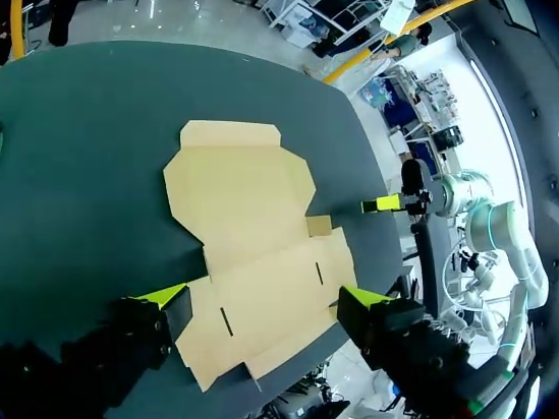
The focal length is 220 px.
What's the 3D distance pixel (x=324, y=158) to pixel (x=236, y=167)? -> 235 mm
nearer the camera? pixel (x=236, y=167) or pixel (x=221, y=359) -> Pixel (x=221, y=359)
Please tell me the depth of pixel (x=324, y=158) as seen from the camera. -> 475 mm
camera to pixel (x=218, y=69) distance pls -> 349 mm
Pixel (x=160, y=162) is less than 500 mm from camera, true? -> Yes
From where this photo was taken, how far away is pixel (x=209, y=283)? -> 250 mm
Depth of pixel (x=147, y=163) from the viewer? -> 235 mm
